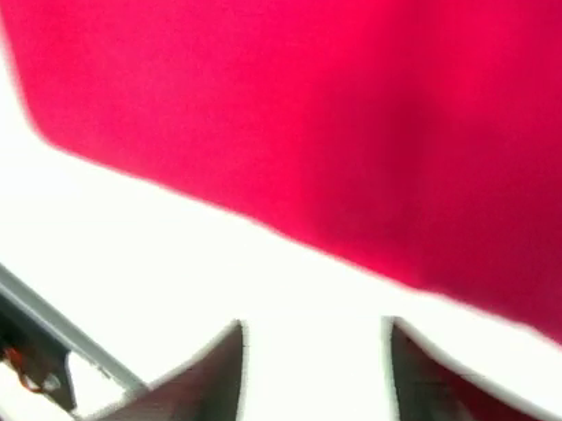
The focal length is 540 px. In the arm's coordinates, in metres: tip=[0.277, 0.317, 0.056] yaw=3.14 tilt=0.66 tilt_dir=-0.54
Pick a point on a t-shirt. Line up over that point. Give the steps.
T-shirt: at (491, 110)
Going straight down, the gripper lands at: (367, 271)
Error right in the picture ≈ 0.031 m
Error up in the picture ≈ 0.056 m
Picture right, in the arm's axes = (cos(yaw), sin(yaw)) = (cos(3.14), sin(3.14)) = (-1.000, 0.002)
Picture up, in the arm's axes = (-sin(yaw), cos(yaw)) = (-0.002, -1.000)
Move = error right × picture right + error up × picture up = 0.031 × (-1.000, 0.002) + 0.056 × (-0.002, -1.000) = (-0.031, -0.056) m
New position = tip + move = (0.277, 0.317) + (-0.031, -0.056) = (0.246, 0.261) m
Length of the move = √((-0.031)² + (-0.056)²) = 0.064 m
Lined up before the move (within 0.02 m)? 0.064 ≥ 0.02, so no
